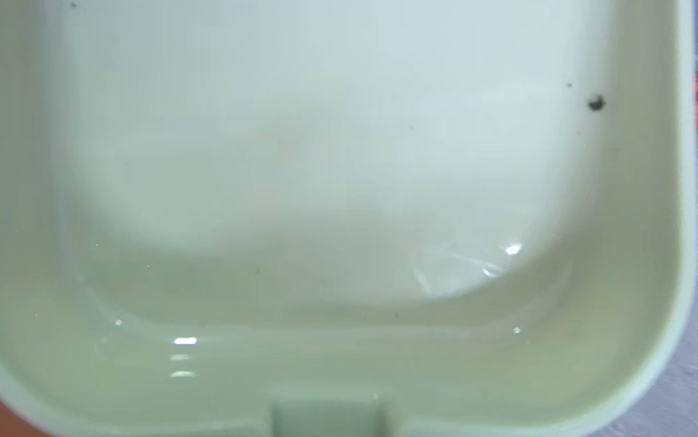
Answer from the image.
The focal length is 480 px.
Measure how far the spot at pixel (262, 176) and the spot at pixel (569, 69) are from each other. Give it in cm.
6.9 cm or so.
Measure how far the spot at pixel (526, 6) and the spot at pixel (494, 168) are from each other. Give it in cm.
3.4 cm or so.
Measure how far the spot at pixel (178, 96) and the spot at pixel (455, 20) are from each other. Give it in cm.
6.3 cm or so.
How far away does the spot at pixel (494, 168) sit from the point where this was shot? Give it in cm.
The spot at pixel (494, 168) sits about 10.5 cm away.
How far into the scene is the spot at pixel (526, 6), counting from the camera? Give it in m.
About 0.101 m.
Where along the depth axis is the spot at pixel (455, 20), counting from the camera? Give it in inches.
Around 4.1 in.
